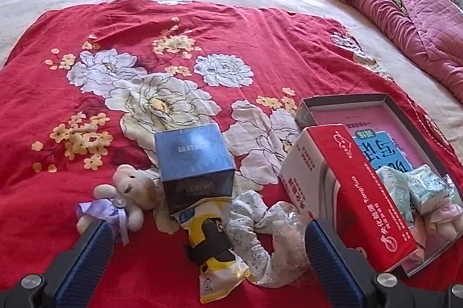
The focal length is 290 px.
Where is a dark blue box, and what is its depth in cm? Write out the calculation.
Location: (194, 160)
Edge pixels: (160, 174), (232, 161)
Size in the image = sqrt((232 - 160)^2 + (174 - 161)^2) = 73 px
Actual size: about 7.4 cm
Depth = focal length * actual size / size in the image = 290 * 7.4 / 73 = 29.4 cm
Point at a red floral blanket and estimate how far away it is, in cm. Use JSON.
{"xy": [130, 68], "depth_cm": 48.9}
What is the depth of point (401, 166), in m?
0.401
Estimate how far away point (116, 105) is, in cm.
41.7
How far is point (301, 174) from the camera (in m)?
0.308
